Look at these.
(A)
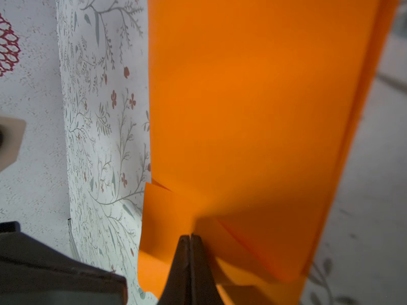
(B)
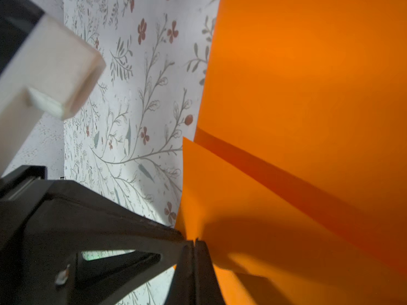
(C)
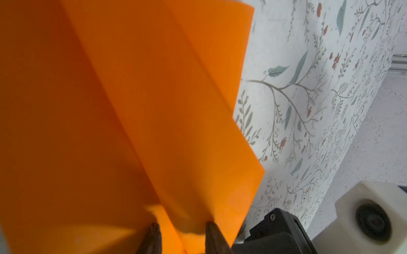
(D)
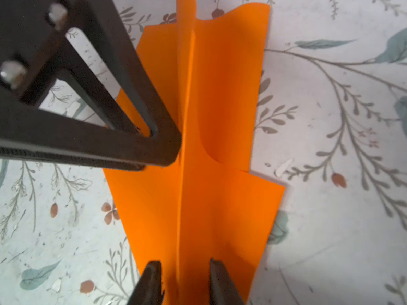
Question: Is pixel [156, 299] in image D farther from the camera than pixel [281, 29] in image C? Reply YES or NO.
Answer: NO.

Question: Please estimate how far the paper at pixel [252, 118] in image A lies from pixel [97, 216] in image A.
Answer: Approx. 29.1 cm.

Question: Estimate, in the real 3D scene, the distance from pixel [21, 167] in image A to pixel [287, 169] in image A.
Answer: Approx. 67.3 cm.

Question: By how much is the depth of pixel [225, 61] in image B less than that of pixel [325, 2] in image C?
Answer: 6.5 cm.

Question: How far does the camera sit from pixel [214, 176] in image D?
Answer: Approx. 11.1 cm.

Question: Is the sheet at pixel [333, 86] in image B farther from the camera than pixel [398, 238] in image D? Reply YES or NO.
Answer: NO.

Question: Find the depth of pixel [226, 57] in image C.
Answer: Approx. 8.6 cm.

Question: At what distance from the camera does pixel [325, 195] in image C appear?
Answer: Approx. 64.4 cm.

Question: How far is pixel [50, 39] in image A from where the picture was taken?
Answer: Approx. 43.9 cm.

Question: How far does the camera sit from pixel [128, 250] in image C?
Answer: Approx. 7.9 cm.

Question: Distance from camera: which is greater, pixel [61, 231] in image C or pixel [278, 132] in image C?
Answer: Pixel [278, 132] in image C.

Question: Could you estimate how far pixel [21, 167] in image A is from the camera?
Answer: Approx. 45.0 cm.

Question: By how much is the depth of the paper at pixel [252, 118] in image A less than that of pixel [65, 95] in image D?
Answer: 10.7 cm.

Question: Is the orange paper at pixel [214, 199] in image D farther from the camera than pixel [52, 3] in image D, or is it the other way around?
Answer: The orange paper at pixel [214, 199] in image D.

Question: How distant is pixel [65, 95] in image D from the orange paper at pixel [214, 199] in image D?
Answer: Approx. 14.5 cm.

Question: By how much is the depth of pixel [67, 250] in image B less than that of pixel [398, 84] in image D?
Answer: 3.6 cm.

